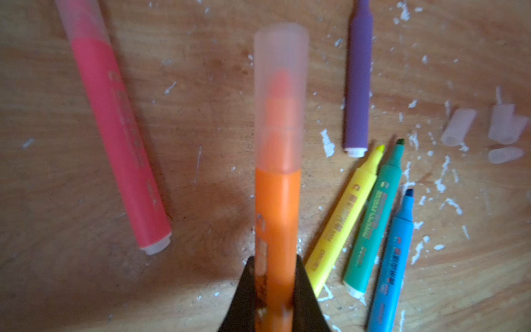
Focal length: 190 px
Depth-wise, which is further back, the pink pen at (80, 13) or the purple pen at (356, 116)?
(A) the purple pen
(B) the pink pen
Answer: A
Determine the length of the small translucent plastic cap at (460, 123).
(A) 10.3 in
(B) 1.5 in
(C) 2.9 in
(D) 5.5 in
Answer: B
Please estimate how far the purple pen at (356, 116) lies from the small translucent plastic cap at (460, 123).
(A) 25.9 in
(B) 5.1 in
(C) 8.8 in
(D) 15.1 in
Answer: B
